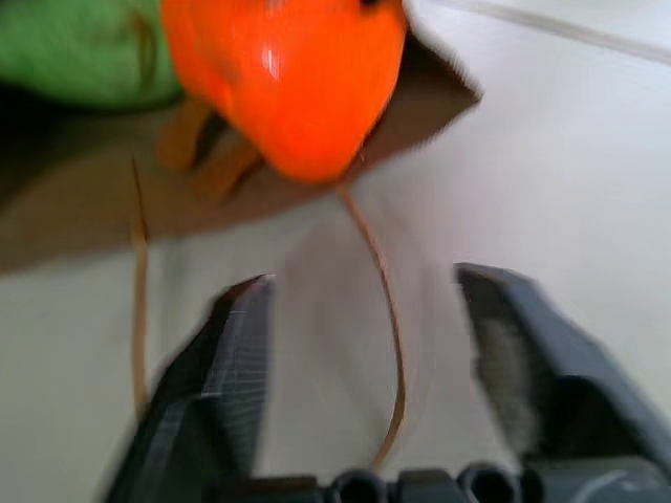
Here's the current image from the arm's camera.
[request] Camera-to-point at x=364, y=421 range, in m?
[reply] Maybe 0.106 metres.
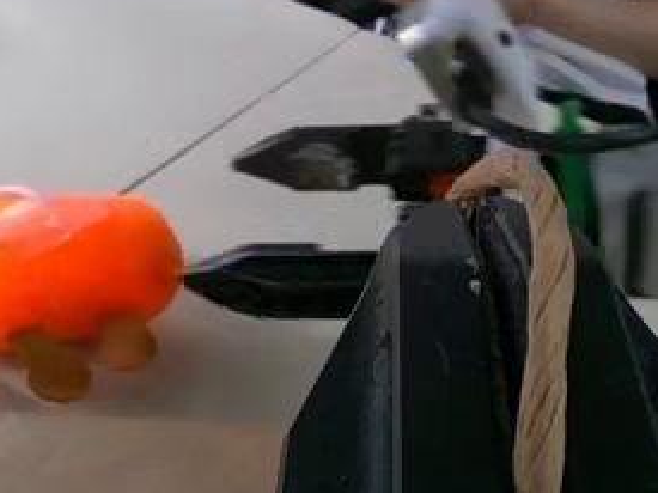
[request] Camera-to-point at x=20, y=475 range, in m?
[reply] Maybe 0.283 metres.
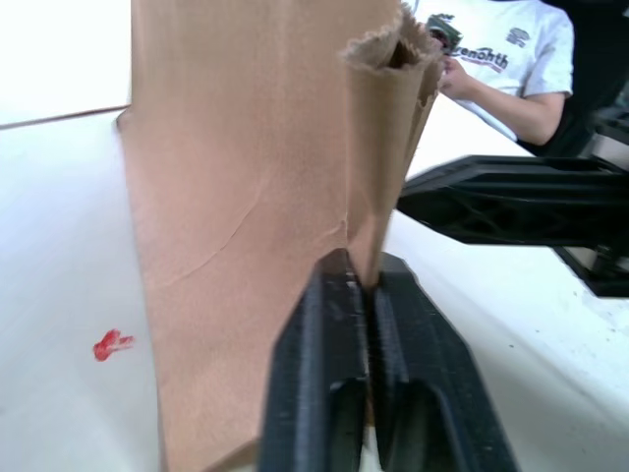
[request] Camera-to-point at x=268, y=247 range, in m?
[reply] Maybe 0.127 metres.
